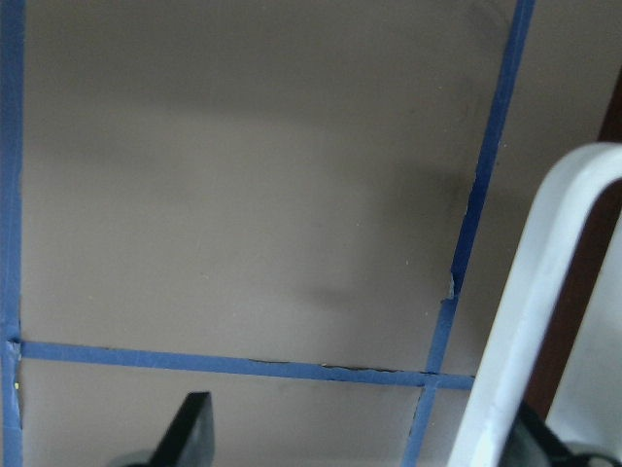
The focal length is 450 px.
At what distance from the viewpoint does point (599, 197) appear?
251 millimetres

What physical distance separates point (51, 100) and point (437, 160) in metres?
0.195

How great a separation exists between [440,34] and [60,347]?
260 millimetres

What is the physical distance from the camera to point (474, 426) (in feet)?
0.503

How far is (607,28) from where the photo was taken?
239mm

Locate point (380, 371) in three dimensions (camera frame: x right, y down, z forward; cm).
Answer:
(3.9, 8.6, 27.5)

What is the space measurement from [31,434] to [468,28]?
0.326 meters

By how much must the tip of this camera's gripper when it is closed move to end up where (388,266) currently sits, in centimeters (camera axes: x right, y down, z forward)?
(3.0, -4.0, 9.8)

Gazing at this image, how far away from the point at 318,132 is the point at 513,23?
116 millimetres

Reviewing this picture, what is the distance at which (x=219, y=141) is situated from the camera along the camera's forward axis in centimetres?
22.6

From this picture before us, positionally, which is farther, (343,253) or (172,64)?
(343,253)

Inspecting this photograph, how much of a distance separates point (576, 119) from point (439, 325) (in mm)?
141

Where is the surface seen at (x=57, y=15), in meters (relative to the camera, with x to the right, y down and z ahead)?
(-0.117, -0.097, 0.201)

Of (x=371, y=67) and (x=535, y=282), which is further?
(x=371, y=67)

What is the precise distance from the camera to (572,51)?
24.0 centimetres

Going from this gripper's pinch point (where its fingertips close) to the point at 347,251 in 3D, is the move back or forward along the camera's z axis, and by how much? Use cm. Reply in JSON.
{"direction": "forward", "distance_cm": 9.2}

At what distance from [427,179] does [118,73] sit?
6.50 inches

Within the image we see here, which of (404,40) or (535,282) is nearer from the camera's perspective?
(535,282)

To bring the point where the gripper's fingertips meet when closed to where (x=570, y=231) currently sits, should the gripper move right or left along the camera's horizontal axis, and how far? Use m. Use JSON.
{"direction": "right", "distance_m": 0.074}

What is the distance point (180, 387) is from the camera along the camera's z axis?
25.9 cm

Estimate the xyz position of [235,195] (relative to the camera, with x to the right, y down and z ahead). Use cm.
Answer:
(-4.2, -1.9, 23.4)

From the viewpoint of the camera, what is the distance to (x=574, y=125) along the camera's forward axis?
251 mm

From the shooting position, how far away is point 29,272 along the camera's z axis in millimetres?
230

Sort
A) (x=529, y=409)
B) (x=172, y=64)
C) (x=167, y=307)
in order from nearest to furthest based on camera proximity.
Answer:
(x=529, y=409)
(x=172, y=64)
(x=167, y=307)

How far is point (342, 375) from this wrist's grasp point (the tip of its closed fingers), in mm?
115

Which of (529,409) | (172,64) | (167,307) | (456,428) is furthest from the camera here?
(456,428)

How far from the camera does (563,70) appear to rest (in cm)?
24.2
